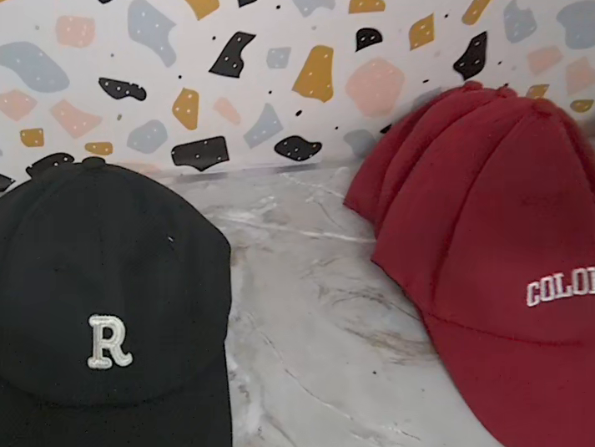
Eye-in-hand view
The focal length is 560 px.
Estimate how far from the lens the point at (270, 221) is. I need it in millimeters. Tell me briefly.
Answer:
Roughly 505mm from the viewpoint.
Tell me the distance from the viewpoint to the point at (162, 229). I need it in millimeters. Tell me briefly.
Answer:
367mm.
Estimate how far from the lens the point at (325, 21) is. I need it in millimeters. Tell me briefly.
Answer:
500mm from the camera.
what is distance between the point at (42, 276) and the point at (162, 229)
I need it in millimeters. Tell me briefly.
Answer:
Somewhere around 83mm.
